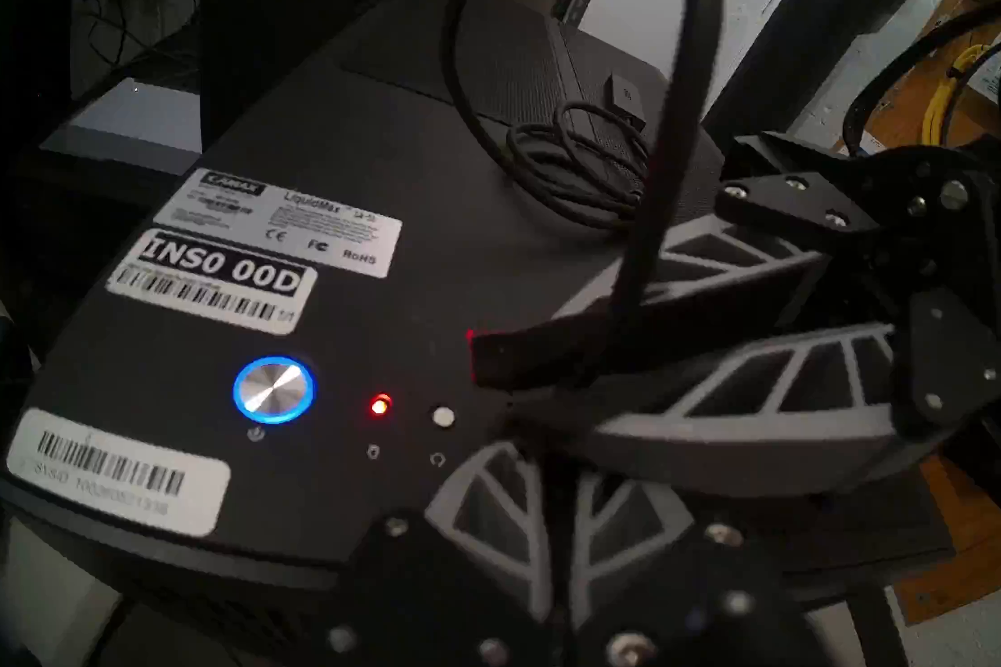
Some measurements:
<question>Scanning the image from left to right, is the workstation passed before the blue-lit power button near (273, 390)? Return JSON.</question>
<answer>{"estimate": "no"}</answer>
<question>If this shot were displayed mirrored, like a selfie preview, is the blue-lit power button near (273, 390) on the left or right of the workstation? Return JSON.</question>
<answer>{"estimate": "right"}</answer>
<question>Which would a tape measure from the camera show a bigger reading for, the workstation or the blue-lit power button near (273, 390)? Return JSON.</question>
<answer>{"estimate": "the workstation"}</answer>
